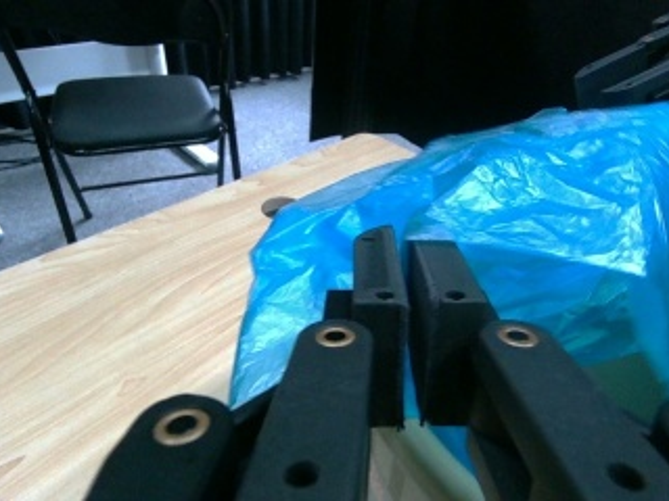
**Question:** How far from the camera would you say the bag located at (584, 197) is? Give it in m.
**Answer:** 0.119 meters.

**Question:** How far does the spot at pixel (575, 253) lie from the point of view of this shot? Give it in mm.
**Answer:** 104 millimeters.

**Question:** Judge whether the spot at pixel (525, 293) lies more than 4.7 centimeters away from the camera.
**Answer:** Yes.

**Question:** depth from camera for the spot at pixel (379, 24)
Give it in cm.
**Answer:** 140.2 centimeters.

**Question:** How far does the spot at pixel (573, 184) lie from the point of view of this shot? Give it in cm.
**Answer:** 12.4 centimeters.

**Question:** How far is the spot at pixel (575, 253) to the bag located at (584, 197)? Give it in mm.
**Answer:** 24 millimeters.

